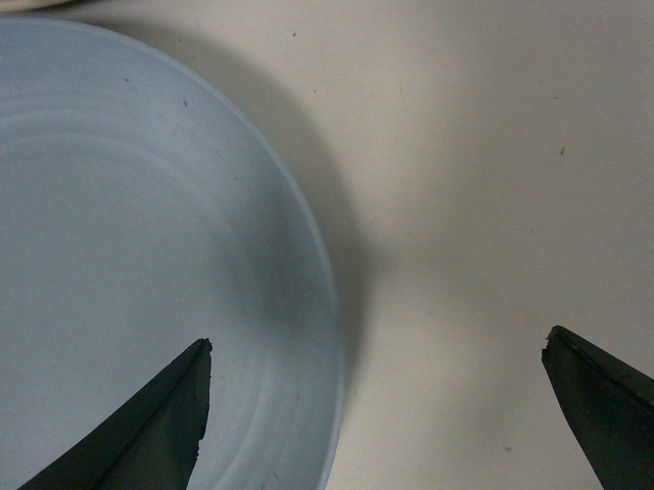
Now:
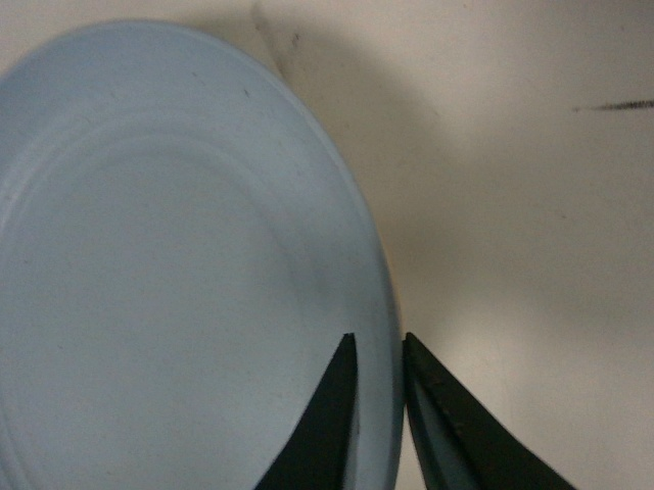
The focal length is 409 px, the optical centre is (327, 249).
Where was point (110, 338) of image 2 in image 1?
out of view
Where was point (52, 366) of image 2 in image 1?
out of view
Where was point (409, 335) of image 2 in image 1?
on the gripper
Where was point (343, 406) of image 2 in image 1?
on the gripper
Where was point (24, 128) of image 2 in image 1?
out of view
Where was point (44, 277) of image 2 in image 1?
out of view
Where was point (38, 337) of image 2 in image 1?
out of view
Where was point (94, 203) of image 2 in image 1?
out of view
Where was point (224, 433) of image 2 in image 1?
out of view
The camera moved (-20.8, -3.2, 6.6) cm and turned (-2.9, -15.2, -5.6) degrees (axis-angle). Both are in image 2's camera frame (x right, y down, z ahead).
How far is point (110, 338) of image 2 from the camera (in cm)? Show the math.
Match in image 1: out of view, so can't triangulate
Depth by eye ≈ 15.8 cm
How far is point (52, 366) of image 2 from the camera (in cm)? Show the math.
Match in image 1: out of view, so can't triangulate
Depth by eye ≈ 17.0 cm
